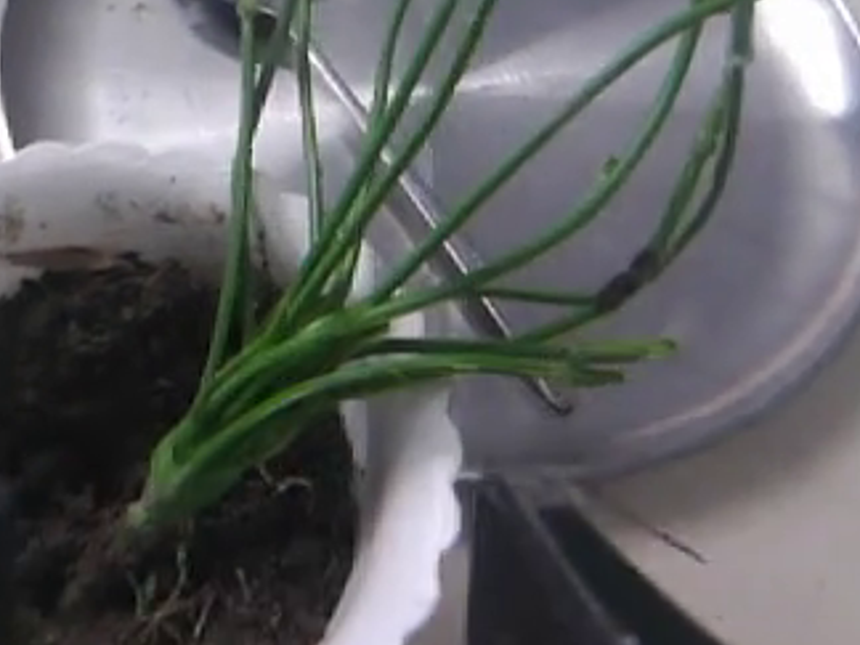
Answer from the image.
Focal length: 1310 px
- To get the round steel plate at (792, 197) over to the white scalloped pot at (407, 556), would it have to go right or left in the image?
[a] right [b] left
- [b]
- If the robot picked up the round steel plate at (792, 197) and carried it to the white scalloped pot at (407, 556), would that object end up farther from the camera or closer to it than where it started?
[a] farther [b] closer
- [b]
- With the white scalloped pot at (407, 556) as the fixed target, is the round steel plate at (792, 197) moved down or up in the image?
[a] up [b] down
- [b]
